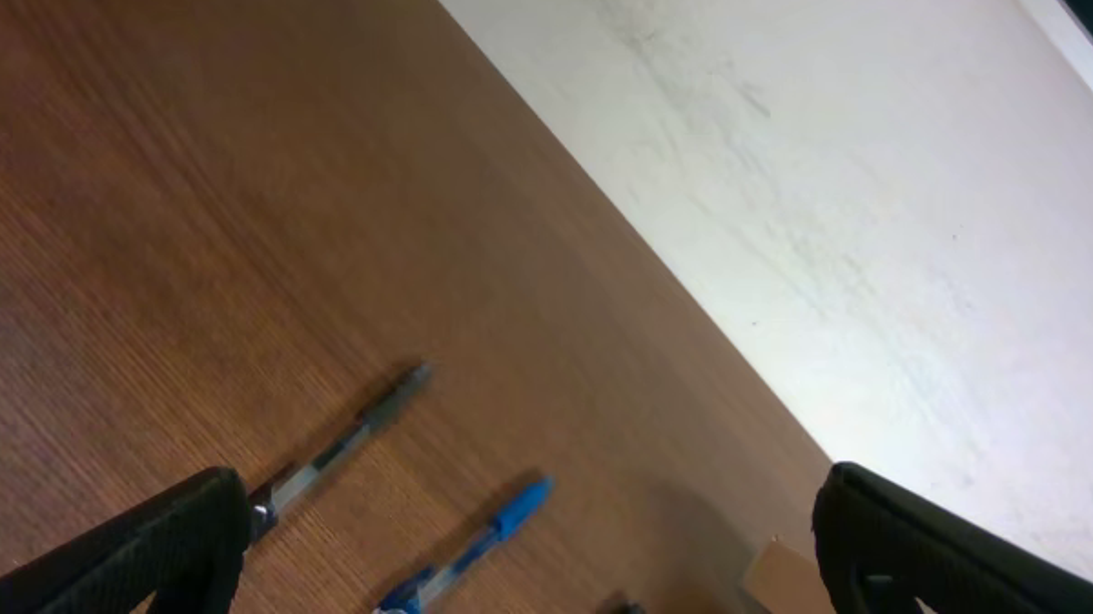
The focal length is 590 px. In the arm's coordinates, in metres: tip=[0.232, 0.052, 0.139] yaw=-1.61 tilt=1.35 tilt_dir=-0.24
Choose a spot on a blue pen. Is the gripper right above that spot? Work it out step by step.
Blue pen: pixel (430, 583)
Spot straight below the gripper: below the picture
Gap right in the picture ≈ 0.079 m
Gap up in the picture ≈ 0.046 m
Picture right, in the arm's axes = (cos(yaw), sin(yaw)) = (cos(-1.61), sin(-1.61)) = (-0.039, -0.999)
Picture up, in the arm's axes = (-sin(yaw), cos(yaw)) = (0.999, -0.039)
Move = gap right * picture right + gap up * picture up = 0.079 * (-0.039, -0.999) + 0.046 * (0.999, -0.039) = (0.043, -0.081) m
Goal = tip + move = (0.232, 0.052) + (0.043, -0.081) = (0.275, -0.029) m
Distance to move = sqrt(0.043^2 + (-0.081)^2) = 0.092 m
Lined up (within 0.02 m)? 0.092 >= 0.02, so no
